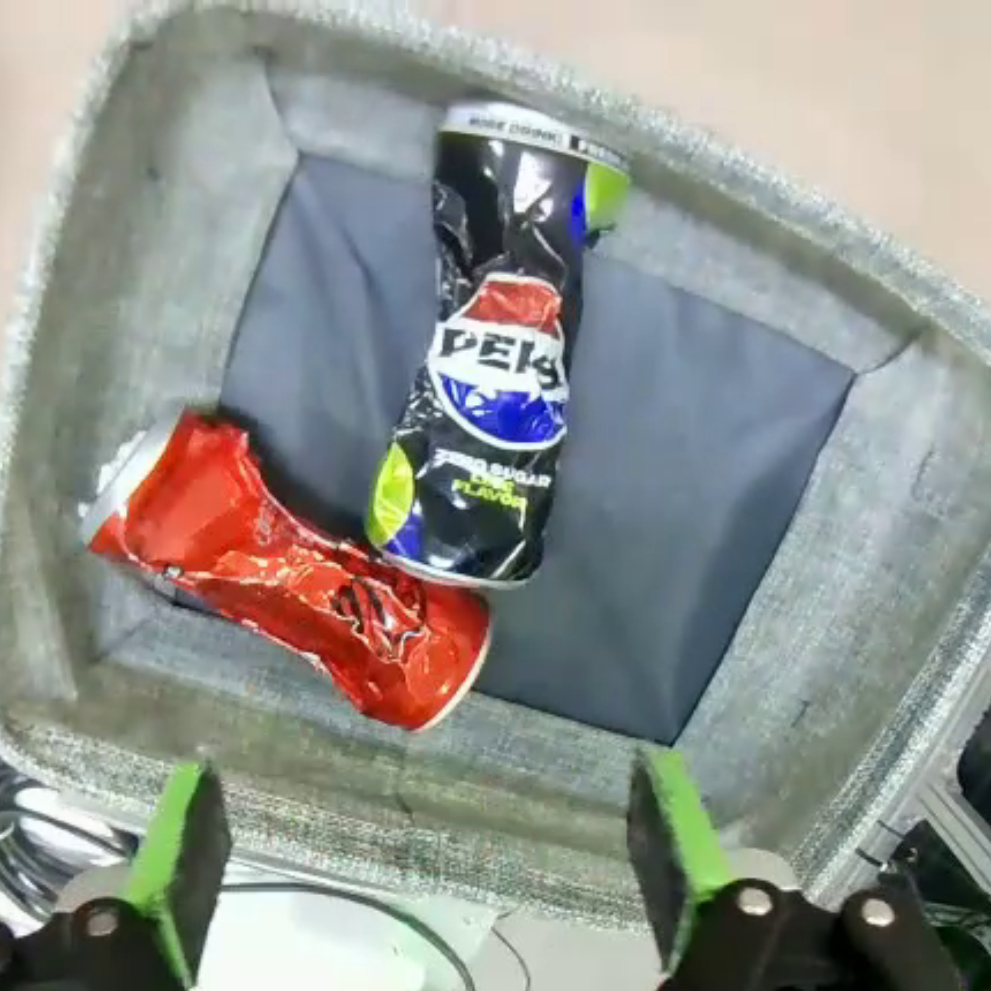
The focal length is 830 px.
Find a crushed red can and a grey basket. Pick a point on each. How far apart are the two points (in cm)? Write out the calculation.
Crushed red can: at (187, 512), depth ≈ 24.5 cm
Grey basket: at (816, 448), depth ≈ 26.9 cm
Difference in the image plane ≈ 21.4 cm
Depth difference = 26.9 − 24.5 = 2.4 cm
Total distance = √(difference in the image plane² + depth difference²) = √(21.4² + 2.4²) = 21.5 cm
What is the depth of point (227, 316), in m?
0.25
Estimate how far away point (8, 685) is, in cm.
22.7
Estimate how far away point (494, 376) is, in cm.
21.5
